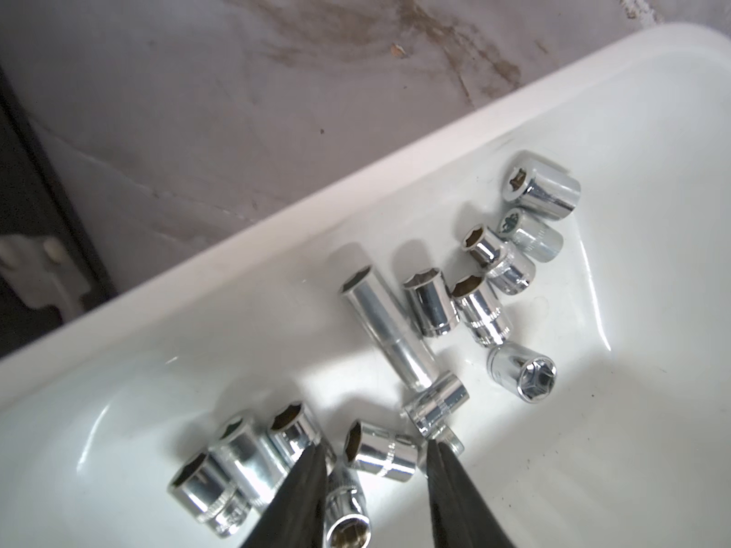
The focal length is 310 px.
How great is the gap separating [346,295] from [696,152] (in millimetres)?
114

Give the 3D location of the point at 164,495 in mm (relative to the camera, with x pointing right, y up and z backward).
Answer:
(-68, -71, -106)

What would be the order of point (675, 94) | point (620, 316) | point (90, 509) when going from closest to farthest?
1. point (675, 94)
2. point (90, 509)
3. point (620, 316)

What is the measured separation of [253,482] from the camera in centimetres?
10.4

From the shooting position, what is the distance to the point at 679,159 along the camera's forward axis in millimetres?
92

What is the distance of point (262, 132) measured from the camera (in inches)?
4.20

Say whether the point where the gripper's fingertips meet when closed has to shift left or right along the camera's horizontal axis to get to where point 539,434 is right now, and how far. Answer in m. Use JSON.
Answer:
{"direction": "right", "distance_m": 0.080}

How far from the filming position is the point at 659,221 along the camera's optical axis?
0.105m

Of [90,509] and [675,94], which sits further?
[90,509]

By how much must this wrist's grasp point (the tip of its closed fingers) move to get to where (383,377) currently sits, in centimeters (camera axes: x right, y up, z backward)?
(0.3, 1.5, -2.7)

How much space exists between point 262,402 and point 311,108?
0.322 feet

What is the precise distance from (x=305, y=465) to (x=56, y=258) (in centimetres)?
8.0

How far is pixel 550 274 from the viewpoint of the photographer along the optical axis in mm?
132

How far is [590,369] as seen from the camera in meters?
0.143

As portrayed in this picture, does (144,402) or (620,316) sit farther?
(620,316)

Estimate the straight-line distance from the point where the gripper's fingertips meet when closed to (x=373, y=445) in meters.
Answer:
0.023

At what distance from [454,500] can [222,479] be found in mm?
79

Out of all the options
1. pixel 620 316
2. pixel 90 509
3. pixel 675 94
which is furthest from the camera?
pixel 620 316

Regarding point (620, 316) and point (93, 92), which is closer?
point (93, 92)

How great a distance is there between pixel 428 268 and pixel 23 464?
0.446ft

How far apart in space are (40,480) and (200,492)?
0.045 meters

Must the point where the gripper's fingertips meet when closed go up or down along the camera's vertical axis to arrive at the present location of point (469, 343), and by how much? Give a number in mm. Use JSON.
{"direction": "up", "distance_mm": 26}

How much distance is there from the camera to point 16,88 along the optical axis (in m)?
0.091

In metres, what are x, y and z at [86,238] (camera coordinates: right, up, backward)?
(-0.082, 0.010, -0.095)

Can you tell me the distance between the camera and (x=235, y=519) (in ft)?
0.339

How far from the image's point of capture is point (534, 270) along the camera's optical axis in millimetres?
122

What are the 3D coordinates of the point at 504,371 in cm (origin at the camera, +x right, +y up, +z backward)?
(5.8, -3.8, -12.5)
